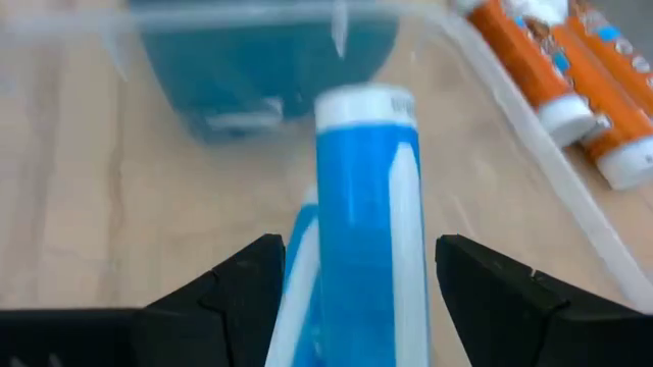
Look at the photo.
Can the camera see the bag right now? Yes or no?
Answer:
no
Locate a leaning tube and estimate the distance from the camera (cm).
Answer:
(367, 234), 10.7cm
